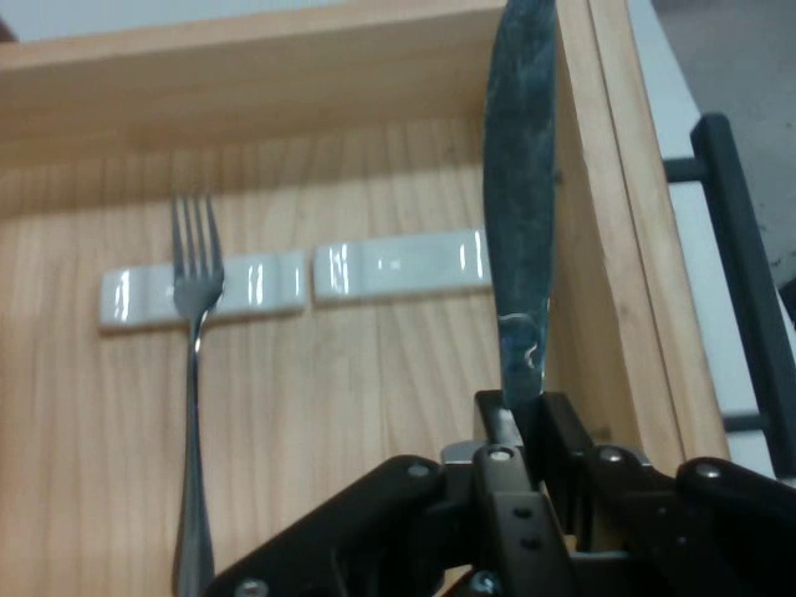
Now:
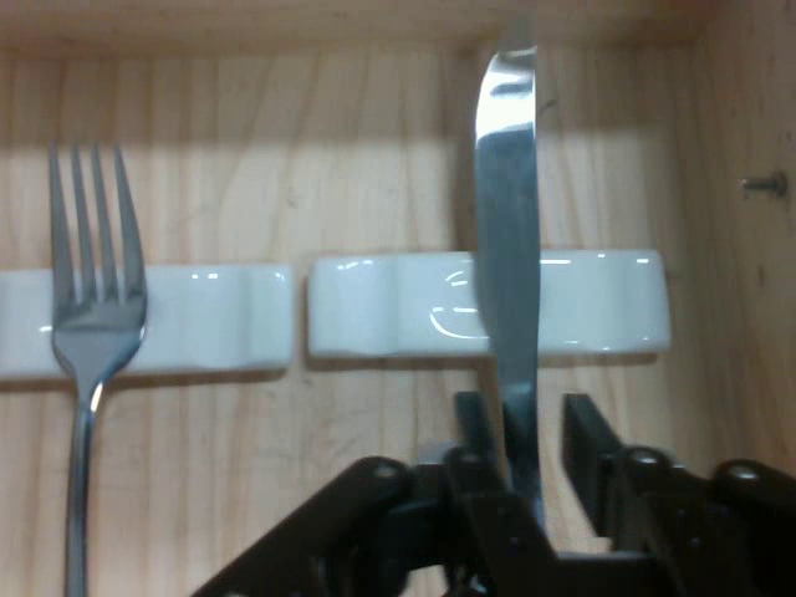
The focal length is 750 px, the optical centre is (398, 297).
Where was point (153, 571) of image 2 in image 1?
[234, 422]
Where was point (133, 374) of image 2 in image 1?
[219, 317]
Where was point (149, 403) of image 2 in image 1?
[228, 335]
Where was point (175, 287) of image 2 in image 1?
[239, 267]
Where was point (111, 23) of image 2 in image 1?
[198, 127]
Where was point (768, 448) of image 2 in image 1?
[573, 327]
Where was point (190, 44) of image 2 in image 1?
[242, 135]
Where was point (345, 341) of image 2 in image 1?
[334, 289]
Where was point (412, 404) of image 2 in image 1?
[376, 324]
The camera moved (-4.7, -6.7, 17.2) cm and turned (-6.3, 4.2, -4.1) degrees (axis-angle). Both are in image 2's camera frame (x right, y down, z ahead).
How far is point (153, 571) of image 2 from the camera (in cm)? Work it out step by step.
Match in image 1: (234, 422)
Lens distortion: small
Corrected for the turn = (234, 422) rotated by (6.3, -4.2, 4.1) degrees = (172, 326)
Shift in y = 326 - 571 = -245 px
Pixels from centre = 326 - 297 = 29 px
Depth = (focal length * move down - pixels from centre * move ahead) / shift = (750 * (-6.7) - 29 * 17.2) / (-245) = (-5025 - 498.8) / (-245) = -5523.8 / (-245) = 22.5 cm
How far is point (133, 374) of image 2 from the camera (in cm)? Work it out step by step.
Match in image 1: (219, 317)
Lens distortion: small
Corrected for the turn = (219, 317) rotated by (6.3, -4.2, 4.1) degrees = (161, 219)
Shift in y = 219 - 374 = -155 px
Pixels from centre = 219 - 297 = -78 px
Depth = (focal length * move down - pixels from centre * move ahead) / shift = (750 * (-6.7) - (-78) * 17.2) / (-155) = (-5025 - (-1341.6)) / (-155) = -3683.4 / (-155) = 23.8 cm
